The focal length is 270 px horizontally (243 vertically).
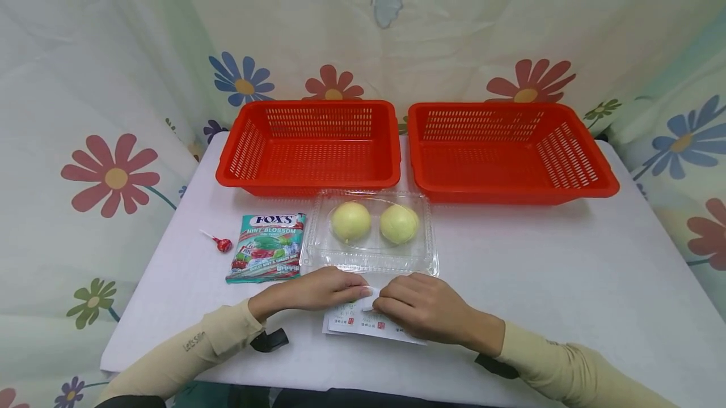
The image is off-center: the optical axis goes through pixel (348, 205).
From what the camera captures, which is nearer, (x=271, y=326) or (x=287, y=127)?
(x=271, y=326)

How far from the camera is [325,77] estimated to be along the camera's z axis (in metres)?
0.603

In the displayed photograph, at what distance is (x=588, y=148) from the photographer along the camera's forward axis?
0.517m

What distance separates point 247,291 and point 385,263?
25.8cm

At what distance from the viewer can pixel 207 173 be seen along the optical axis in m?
0.661

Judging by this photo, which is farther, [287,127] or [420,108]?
[287,127]

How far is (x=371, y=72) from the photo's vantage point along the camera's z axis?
0.581m

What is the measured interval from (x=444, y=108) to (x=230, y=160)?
1.570ft

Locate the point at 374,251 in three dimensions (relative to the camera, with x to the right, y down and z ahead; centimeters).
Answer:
(5.2, 10.1, 53.1)

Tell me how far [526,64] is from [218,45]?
24.33 inches

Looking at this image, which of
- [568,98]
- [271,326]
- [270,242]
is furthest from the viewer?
[568,98]

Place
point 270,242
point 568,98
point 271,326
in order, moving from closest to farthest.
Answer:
1. point 271,326
2. point 270,242
3. point 568,98

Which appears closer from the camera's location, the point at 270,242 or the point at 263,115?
the point at 270,242

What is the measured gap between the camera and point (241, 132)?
585 mm

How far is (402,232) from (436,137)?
330mm

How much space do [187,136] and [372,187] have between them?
54.0 cm

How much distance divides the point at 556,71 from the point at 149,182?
34.21 inches

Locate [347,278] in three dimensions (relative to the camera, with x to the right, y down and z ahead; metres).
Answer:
(-0.001, 0.119, 0.390)

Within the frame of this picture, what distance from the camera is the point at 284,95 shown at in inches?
24.52

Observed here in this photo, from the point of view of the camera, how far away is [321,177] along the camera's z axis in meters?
0.628

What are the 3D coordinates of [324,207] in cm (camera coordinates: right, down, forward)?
(-4.8, 0.6, 53.3)

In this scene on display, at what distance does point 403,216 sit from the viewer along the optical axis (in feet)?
1.553

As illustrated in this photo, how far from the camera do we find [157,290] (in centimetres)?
49.6
